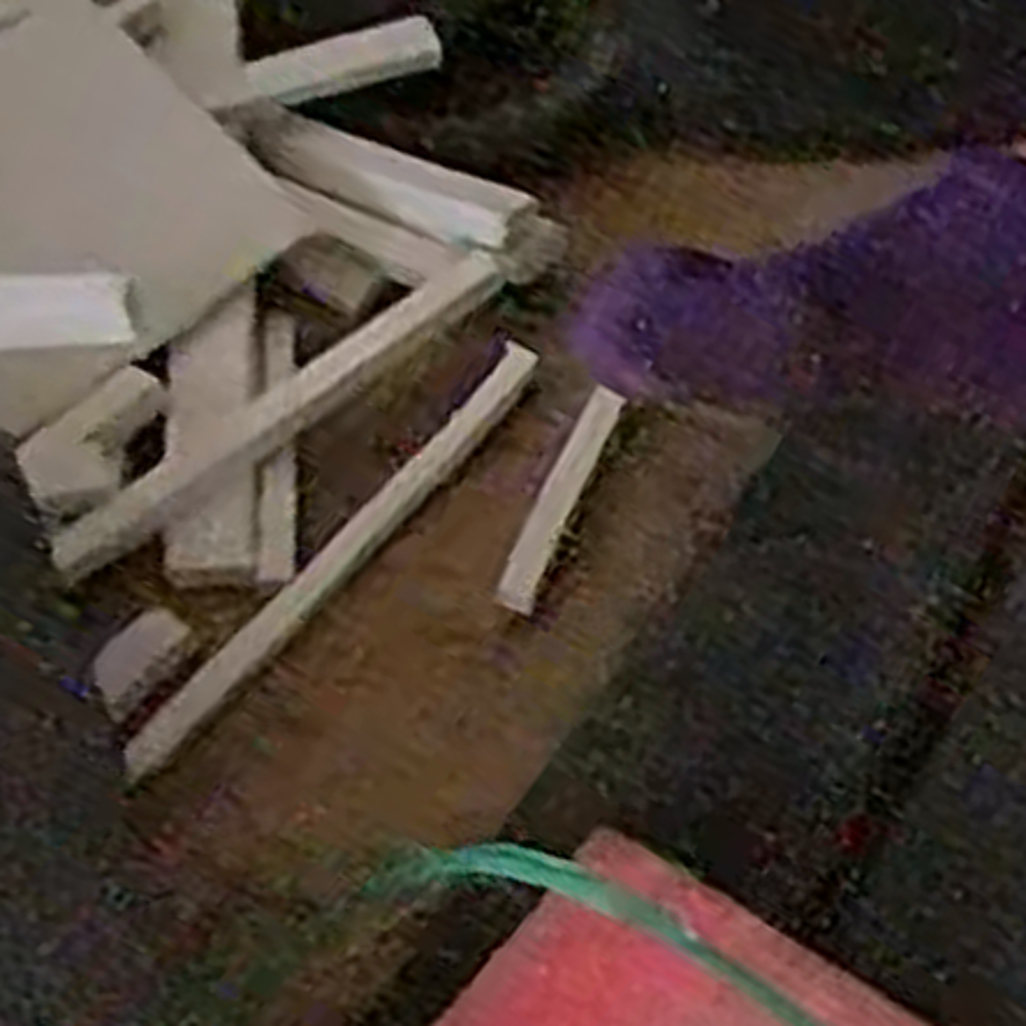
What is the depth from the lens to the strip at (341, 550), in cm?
59.2
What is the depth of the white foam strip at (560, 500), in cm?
60.5
